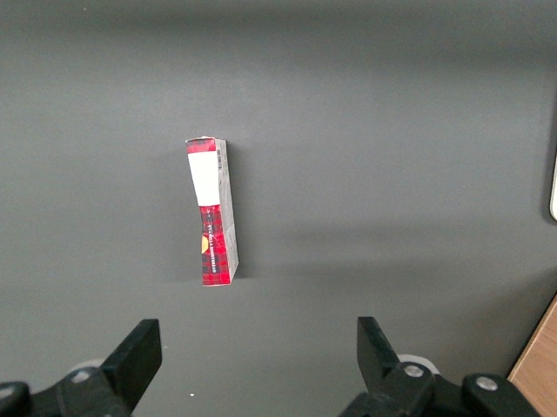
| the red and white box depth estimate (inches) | 17 |
